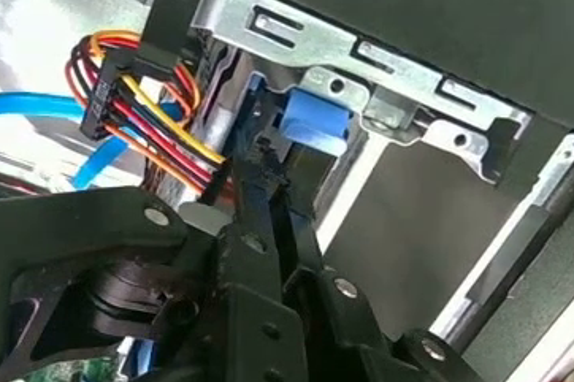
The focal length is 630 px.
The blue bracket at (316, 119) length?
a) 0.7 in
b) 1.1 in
a) 0.7 in
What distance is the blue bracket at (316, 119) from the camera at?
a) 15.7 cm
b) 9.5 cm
a) 15.7 cm
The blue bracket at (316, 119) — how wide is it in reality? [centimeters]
1.2 cm
